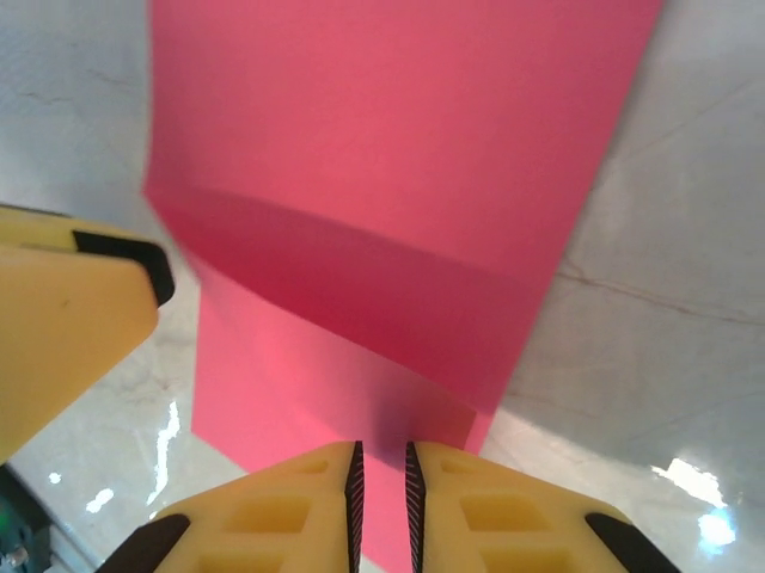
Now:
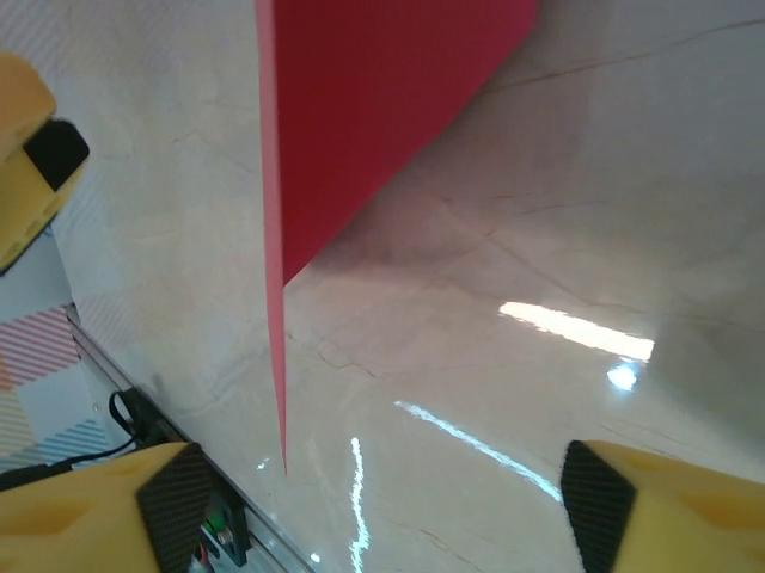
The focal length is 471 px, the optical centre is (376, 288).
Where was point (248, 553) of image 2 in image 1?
[46, 571]
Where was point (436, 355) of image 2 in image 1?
hidden
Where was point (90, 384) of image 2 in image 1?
out of view
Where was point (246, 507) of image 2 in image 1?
[54, 527]
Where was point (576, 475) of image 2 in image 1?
on the gripper
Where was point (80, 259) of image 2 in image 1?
out of view
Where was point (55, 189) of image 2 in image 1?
out of view
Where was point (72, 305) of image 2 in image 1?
out of view
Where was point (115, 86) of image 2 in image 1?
out of view
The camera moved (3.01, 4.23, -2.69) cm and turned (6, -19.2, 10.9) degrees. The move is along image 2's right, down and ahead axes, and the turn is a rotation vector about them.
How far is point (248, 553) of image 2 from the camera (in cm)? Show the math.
Match in image 1: (46, 571)
Lens distortion: small
With the camera's turn undone = (46, 571) rotated by (-6, 19.2, -10.9) degrees = (283, 636)
Parallax in y = 636 - 553 = 83 px
Pixels from centre = 636 - 288 = 348 px
Depth = (focal length * move down - pixels from centre * move ahead) / parallax = (471 * 4.23 - 348 * (-2.69)) / 83 = (1992.33 - (-936.12)) / 83 = 2928.45 / 83 = 35.3 cm
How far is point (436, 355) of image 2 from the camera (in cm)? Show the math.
Match in image 1: hidden, so can't triangulate
Estimated depth: about 14.7 cm
